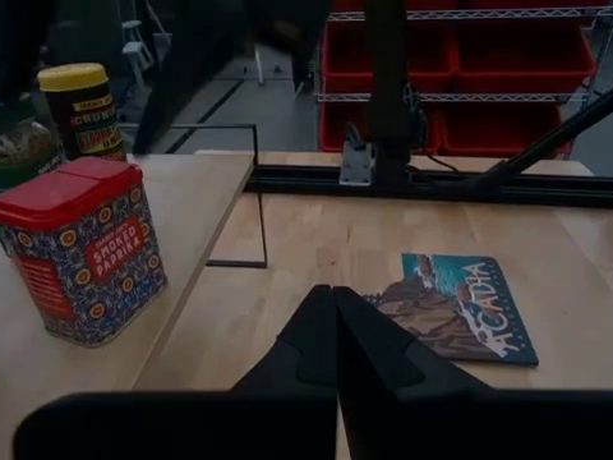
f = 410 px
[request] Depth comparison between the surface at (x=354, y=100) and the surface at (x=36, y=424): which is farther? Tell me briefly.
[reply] I think the surface at (x=354, y=100).
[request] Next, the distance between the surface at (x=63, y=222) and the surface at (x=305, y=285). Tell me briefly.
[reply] Looks like 0.330 metres.
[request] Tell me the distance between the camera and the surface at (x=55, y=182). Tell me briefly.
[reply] That's 0.206 metres.
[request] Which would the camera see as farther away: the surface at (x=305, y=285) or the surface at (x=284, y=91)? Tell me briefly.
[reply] The surface at (x=284, y=91) is the farther one.
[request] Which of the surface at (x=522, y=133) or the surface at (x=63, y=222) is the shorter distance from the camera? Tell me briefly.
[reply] The surface at (x=63, y=222) is the nearer one.
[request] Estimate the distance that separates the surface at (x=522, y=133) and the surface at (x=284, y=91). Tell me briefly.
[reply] About 2.816 metres.
